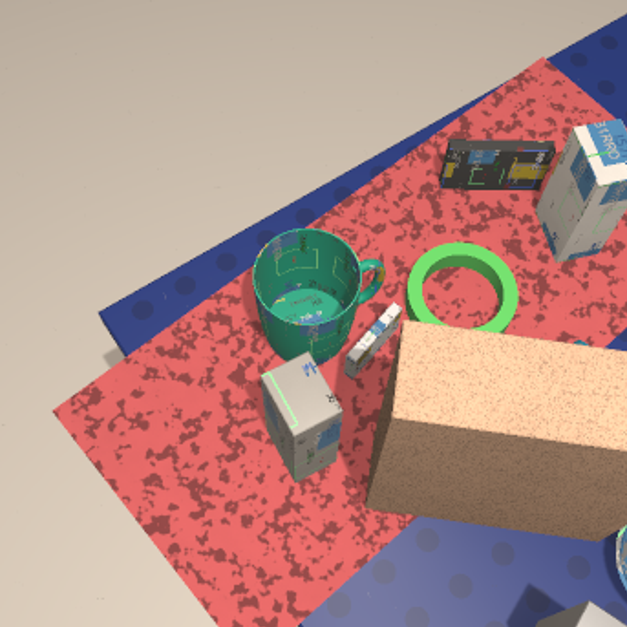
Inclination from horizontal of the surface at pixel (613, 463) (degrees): 90
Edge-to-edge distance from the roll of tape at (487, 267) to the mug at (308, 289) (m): 0.031
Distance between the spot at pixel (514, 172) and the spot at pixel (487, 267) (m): 0.103
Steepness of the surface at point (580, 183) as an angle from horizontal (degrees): 90
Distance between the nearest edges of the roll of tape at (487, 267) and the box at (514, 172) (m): 0.074
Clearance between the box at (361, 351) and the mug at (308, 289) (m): 0.012
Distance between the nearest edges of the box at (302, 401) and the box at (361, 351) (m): 0.047
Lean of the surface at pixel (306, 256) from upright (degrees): 3
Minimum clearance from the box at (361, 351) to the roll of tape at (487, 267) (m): 0.014
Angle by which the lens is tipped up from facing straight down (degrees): 25
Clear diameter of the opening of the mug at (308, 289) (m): 0.086
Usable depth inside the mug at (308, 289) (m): 0.100
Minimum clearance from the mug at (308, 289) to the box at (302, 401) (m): 0.034
